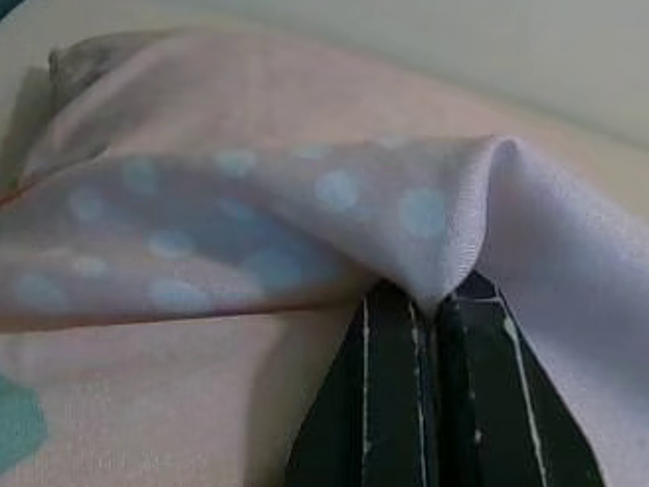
closest between the surface at (74,50) and the surface at (311,337): The surface at (311,337).
the surface at (327,280) depth value: 10.9 cm.
the surface at (630,274) depth: 10.2 cm.
the surface at (74,50)–the surface at (497,323) distance: 44.2 cm.
the surface at (329,345) / the surface at (278,335) distance: 0.7 cm.
distance from camera to the surface at (497,323): 9.3 cm.
dist the surface at (327,280) to the surface at (630,274): 3.9 cm.
